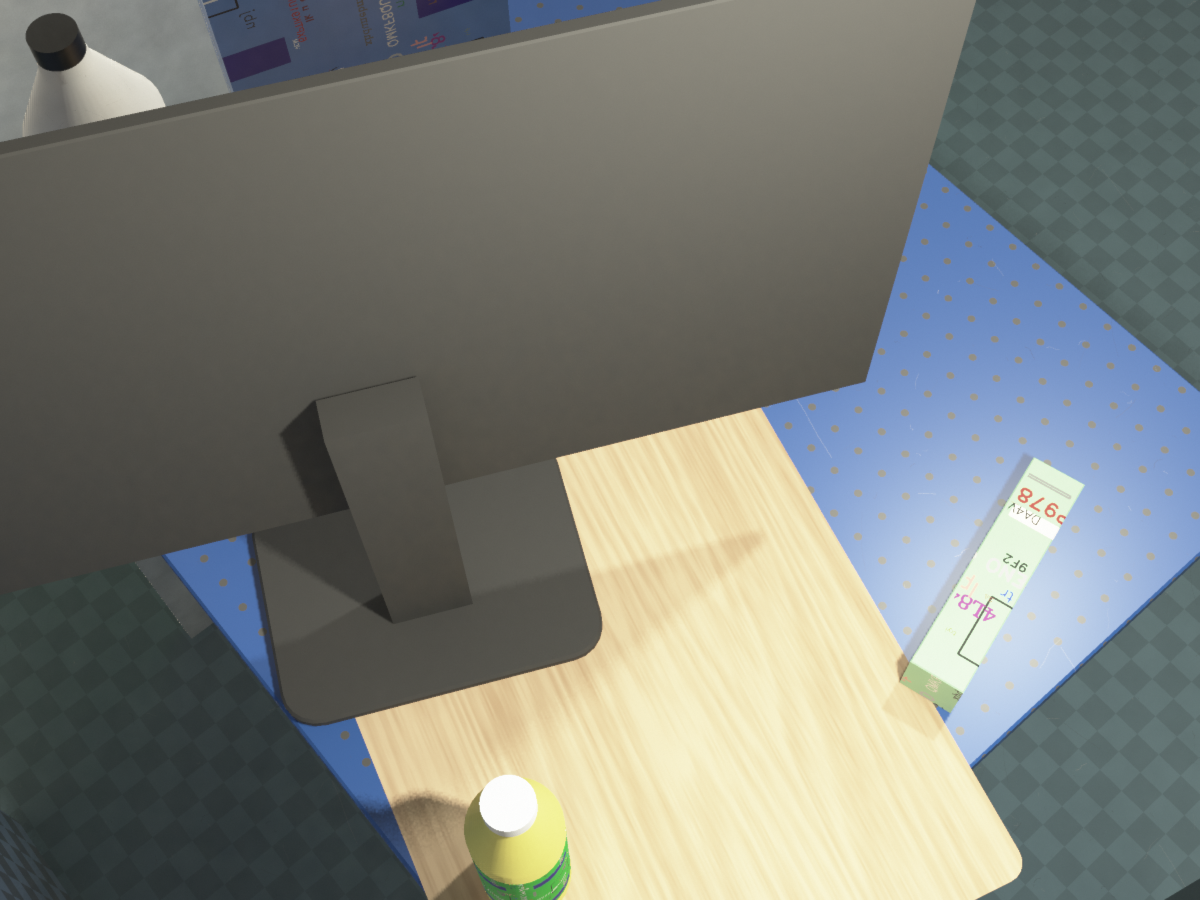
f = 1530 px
Comparing the box at (991, 585) and the point at (944, 46), the more distant object is the box at (991, 585).
From where the picture was taken, the bottle at (518, 840) is about 82.2 cm away.
From the viewpoint of this photo, the monitor at (457, 289) is 74.9 cm away.
The point at (90, 469) is at a depth of 80.6 cm.
The point at (154, 179) and the point at (557, 884) differ in depth, and the closer of them is the point at (154, 179).
Depth-wise, of the point at (123, 568) and the point at (1011, 717), the nearer is the point at (1011, 717).
The point at (569, 415) is at a depth of 89.5 cm.
A string stretched from the box at (991, 585) to the bottle at (518, 840) would measure 37.1 cm.
